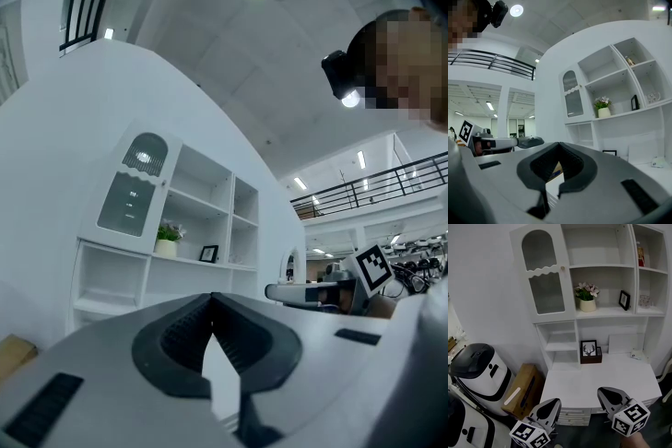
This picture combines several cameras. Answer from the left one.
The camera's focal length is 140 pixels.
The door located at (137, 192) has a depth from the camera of 51 centimeters.
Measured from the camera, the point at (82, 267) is 38 centimeters away.
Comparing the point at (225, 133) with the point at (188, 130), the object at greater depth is the point at (225, 133).
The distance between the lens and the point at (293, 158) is 477 centimeters.
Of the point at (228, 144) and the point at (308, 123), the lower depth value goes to the point at (228, 144).
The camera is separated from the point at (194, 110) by 118 centimeters.
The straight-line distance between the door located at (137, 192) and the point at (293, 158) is 573 centimeters.
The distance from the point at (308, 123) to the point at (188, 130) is 485 centimeters.
